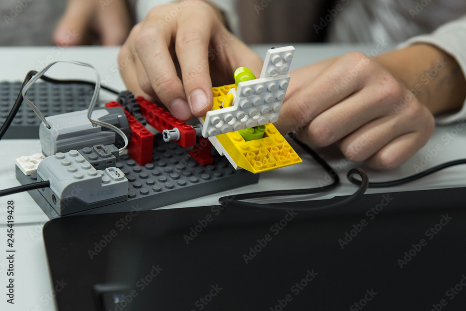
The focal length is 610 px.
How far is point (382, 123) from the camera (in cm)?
43.0
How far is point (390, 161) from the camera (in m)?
0.43
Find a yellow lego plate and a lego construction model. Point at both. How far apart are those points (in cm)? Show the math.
Yellow lego plate: at (255, 148), depth ≈ 36.9 cm
Lego construction model: at (147, 156), depth ≈ 38.3 cm
Difference in the image plane ≈ 6.7 cm
Depth difference = 38.3 - 36.9 = 1.4 cm
Total distance = √(difference in the image plane² + depth difference²) = √(6.7² + 1.4²) = 6.8 cm
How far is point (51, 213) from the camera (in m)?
0.35
